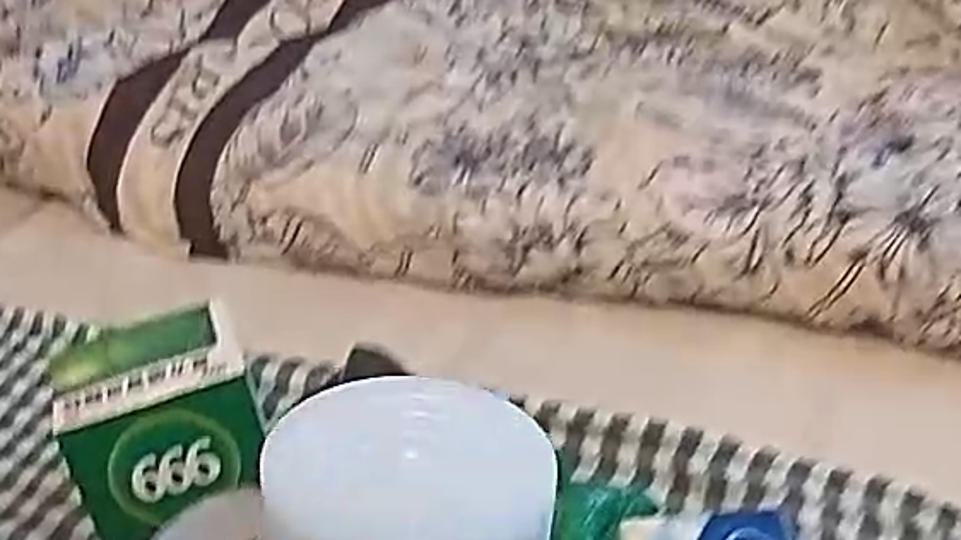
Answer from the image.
[request] To place a cup beside the tape roll on the side away from the pale tube, should it go left or right of the tape roll in the image?
[reply] Left.
[request] To drag the tape roll toward the centre of the photo, which way should it be pulled, right or left?
[reply] Right.
[request] For the green box @ column 149, row 407 to come late in a sideways sweep across the picture, which side should the sweep start on, left or right?
[reply] Right.
